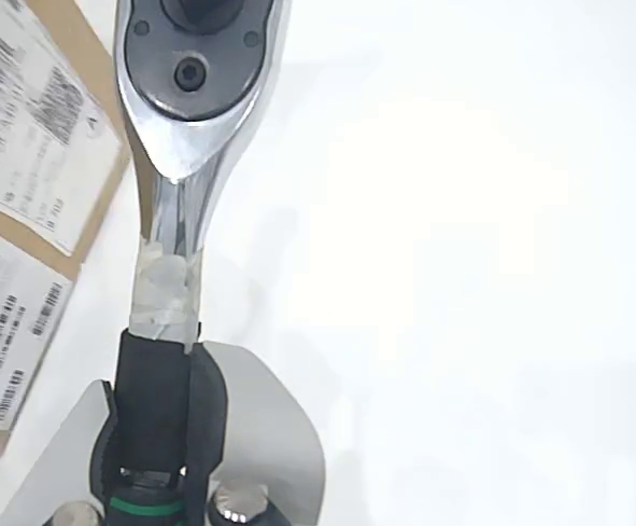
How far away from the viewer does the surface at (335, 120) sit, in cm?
31.1

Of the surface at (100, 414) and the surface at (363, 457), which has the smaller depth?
surface at (100, 414)

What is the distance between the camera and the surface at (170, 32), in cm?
9.7

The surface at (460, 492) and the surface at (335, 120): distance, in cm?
20.0

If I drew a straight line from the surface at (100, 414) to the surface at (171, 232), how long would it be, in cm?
4.0

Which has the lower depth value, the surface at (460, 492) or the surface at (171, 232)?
surface at (171, 232)

